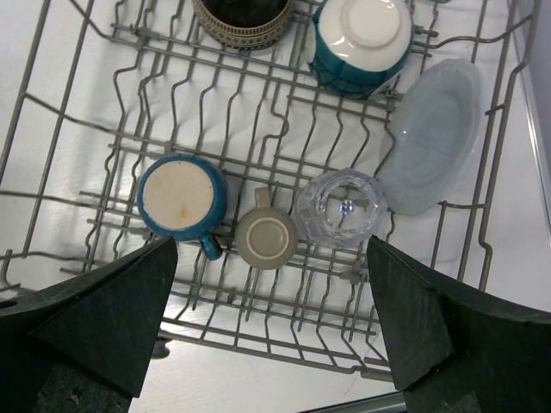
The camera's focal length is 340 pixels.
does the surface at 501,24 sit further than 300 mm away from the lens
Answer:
Yes.
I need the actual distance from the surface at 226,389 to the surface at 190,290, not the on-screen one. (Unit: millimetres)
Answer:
Approx. 117 mm.
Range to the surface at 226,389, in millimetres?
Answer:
Approx. 371 mm.
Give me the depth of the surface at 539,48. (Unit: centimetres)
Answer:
Approx. 41.9 cm.
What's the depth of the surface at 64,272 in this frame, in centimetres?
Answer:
Approx. 36.1 cm.
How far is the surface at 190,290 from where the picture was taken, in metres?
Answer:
Approx. 0.366 m.
